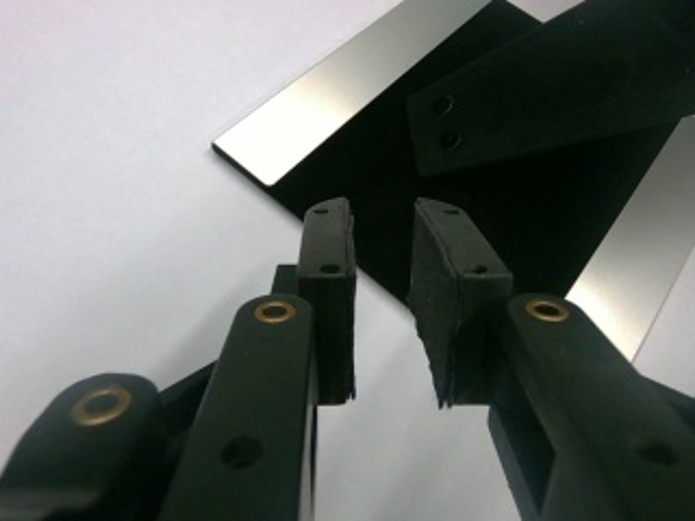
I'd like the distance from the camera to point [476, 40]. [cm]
21.5 cm.
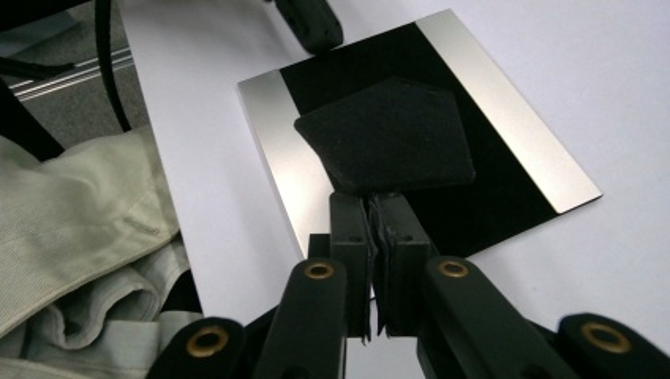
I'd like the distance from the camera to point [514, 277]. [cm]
17.0 cm.
